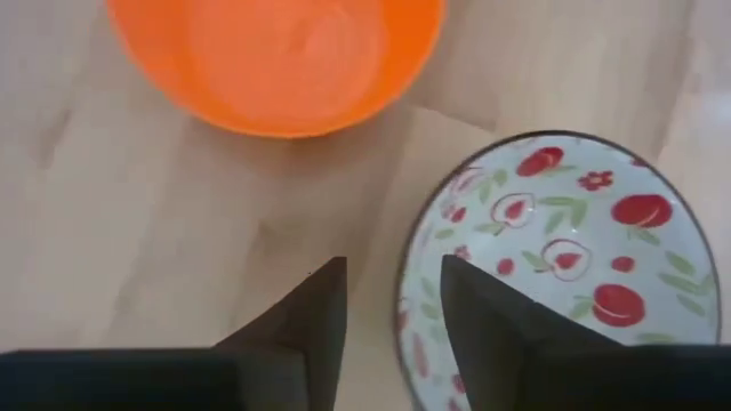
vertical error from the gripper's centerline to the orange bowl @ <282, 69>, wrist view (centimetres): up 5.6
lateral gap from the jaws to the orange bowl (centimetres): left 4.6
the orange bowl offset from the jaw tips along pointing direction (centimetres): 8.2
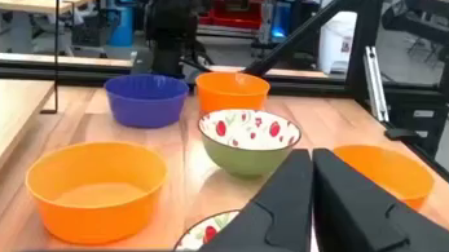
vertical error from the gripper's centerline to the orange mini bowl @ <95, 182>, wrist view (centimetres): down 17.6
lateral gap from the jaws to the orange mini bowl @ <95, 182> (centimetres): left 19.9
the orange mini bowl @ <95, 182> offset from the jaw tips along pointing direction (centimetres): 28.2
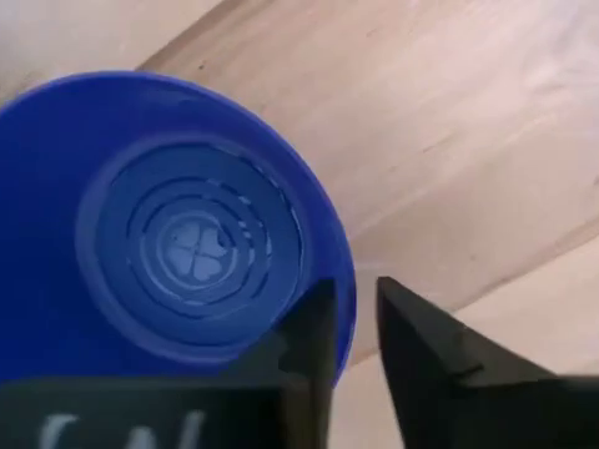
vertical error from the gripper's centerline to the solid blue mini bowl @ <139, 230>, wrist view (centimetres): up 0.7
lateral gap from the jaws to the solid blue mini bowl (centimetres): left 7.4
the solid blue mini bowl offset from the jaw tips along pointing direction (centimetres): 3.5
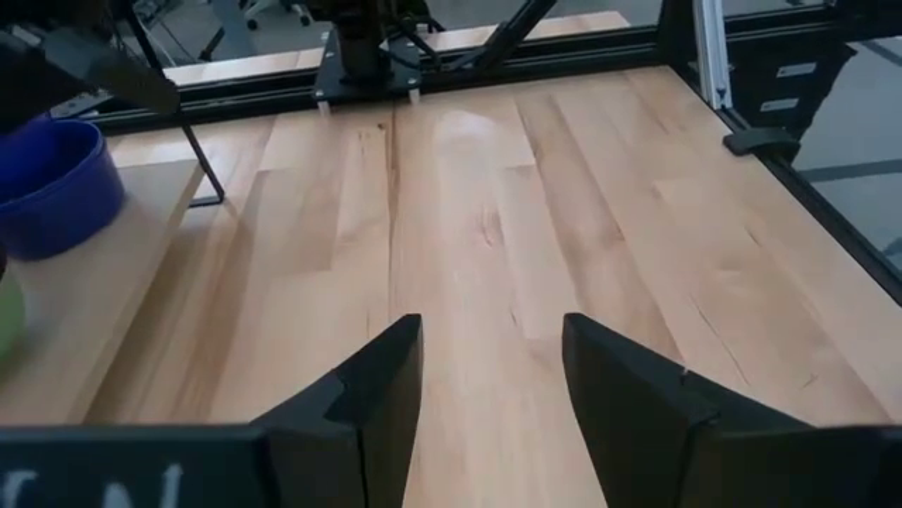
lateral gap from the jaws to the solid blue mini bowl @ <64, 192> (centimetres): left 27.8
the solid blue mini bowl @ <64, 192> offset from the jaw tips along pointing direction (centimetres): 20.8
